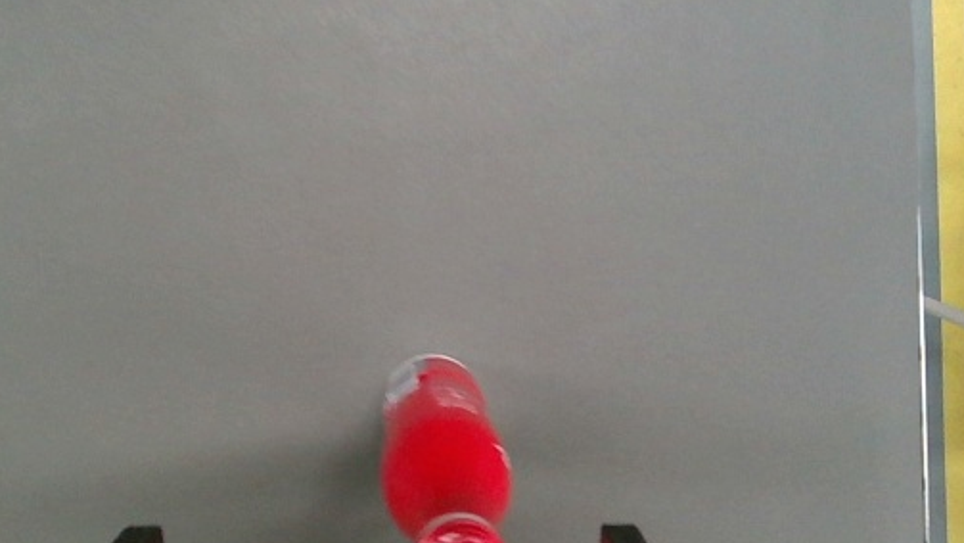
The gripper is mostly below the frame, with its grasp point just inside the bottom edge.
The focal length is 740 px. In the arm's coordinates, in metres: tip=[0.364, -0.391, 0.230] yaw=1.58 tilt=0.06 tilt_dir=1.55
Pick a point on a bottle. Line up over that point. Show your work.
Bottle: at (443, 455)
Spot straight below the gripper: (375, 327)
Error right in the picture ≈ 0.024 m
Error up in the picture ≈ -0.026 m
Picture right, in the arm's axes = (cos(yaw), sin(yaw)) = (cos(1.58), sin(1.58)) = (-0.009, 1.000)
Picture up, in the arm's axes = (-sin(yaw), cos(yaw)) = (-1.000, -0.009)
Move = error right × picture right + error up × picture up = 0.024 × (-0.009, 1.000) + (-0.026) × (-1.000, -0.009) = (0.026, 0.024) m
New position = tip + move = (0.364, -0.391) + (0.026, 0.024) = (0.390, -0.367) m
Distance to move = √(0.026² + 0.024²) = 0.035 m
Already lined up (within 0.02 m)? 0.035 ≥ 0.02, so no
